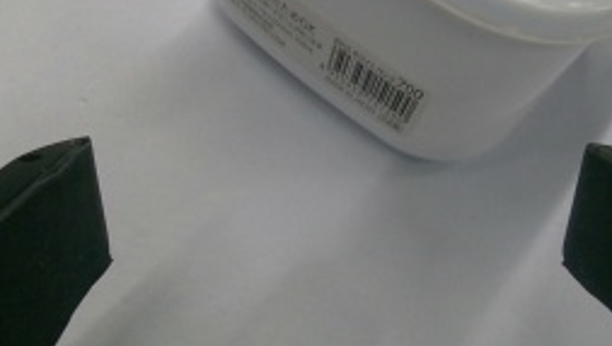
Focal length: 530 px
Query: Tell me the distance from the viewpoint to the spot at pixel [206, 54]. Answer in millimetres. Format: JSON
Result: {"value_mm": 161}
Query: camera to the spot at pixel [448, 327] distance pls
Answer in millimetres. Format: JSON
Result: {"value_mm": 128}
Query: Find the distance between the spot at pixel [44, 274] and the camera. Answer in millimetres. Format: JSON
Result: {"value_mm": 75}
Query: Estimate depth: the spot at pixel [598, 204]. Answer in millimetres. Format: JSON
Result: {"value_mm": 88}
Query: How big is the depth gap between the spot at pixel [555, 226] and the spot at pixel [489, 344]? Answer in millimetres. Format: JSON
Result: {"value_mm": 21}
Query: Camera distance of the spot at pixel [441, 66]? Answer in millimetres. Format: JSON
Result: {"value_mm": 117}
